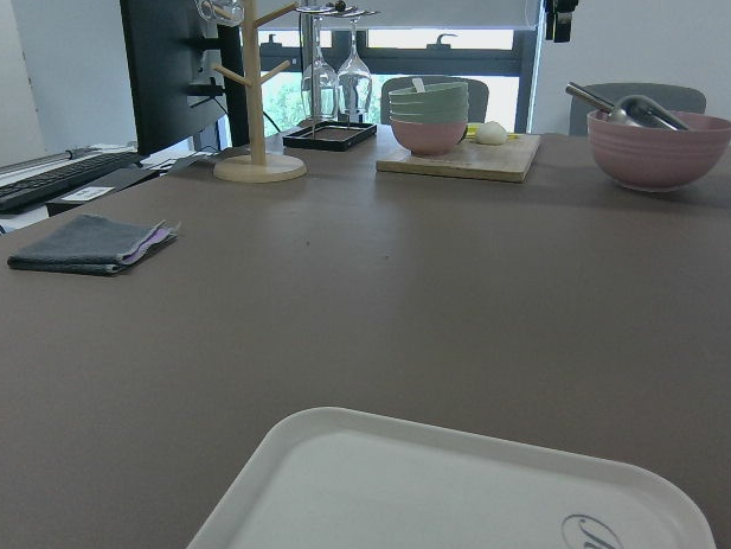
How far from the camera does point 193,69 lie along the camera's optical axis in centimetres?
99.6

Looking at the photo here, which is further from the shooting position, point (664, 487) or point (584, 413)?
point (584, 413)

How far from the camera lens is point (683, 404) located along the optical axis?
34.6cm

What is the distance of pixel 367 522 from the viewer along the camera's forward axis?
262 mm

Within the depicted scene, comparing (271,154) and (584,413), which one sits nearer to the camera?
(584,413)

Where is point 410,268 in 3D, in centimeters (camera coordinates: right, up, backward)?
(4.4, 0.6, -54.2)

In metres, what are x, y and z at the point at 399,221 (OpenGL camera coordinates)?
(0.042, 0.065, -0.673)

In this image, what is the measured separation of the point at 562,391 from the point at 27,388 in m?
0.350

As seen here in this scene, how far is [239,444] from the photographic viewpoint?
1.032ft

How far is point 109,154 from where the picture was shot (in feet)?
4.239

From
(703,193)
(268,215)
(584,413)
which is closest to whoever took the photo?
(584,413)

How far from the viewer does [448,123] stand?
0.891 m

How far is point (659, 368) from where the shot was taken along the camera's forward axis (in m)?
0.383

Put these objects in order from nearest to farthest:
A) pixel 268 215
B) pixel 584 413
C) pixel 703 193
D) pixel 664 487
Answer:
pixel 664 487
pixel 584 413
pixel 268 215
pixel 703 193

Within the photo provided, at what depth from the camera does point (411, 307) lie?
1.531ft

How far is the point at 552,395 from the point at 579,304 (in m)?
0.142

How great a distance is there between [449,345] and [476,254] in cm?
18.7

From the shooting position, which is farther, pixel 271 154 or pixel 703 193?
pixel 271 154

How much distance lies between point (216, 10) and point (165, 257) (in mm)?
383

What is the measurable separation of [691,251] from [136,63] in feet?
2.501

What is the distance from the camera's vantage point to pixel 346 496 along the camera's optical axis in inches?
10.88

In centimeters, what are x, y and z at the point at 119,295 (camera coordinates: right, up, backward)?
(-21.7, -1.9, -48.6)

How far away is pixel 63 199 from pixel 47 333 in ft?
1.655
